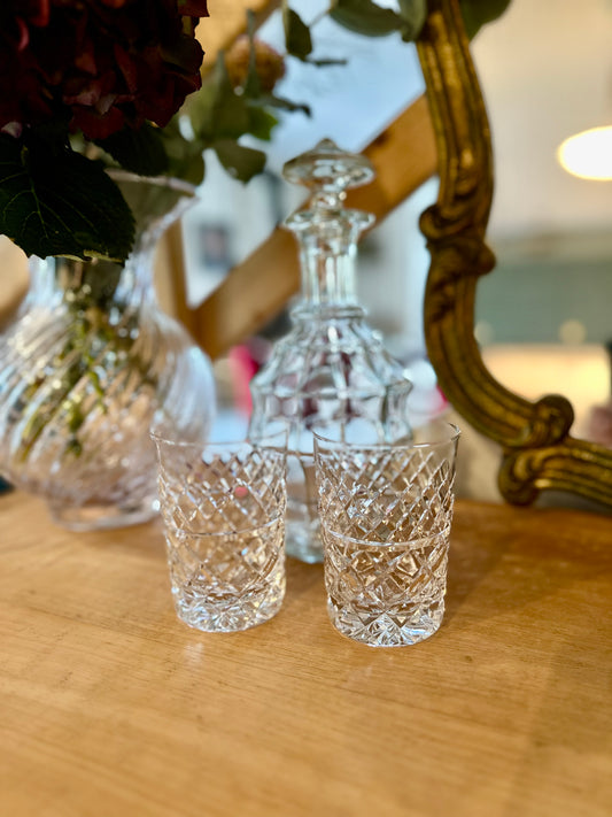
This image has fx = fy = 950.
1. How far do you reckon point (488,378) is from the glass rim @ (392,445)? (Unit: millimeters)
~154 millimeters
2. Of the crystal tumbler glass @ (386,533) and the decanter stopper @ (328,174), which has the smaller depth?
the crystal tumbler glass
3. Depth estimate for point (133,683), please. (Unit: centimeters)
~45 centimeters
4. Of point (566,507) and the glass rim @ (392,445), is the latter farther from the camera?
no
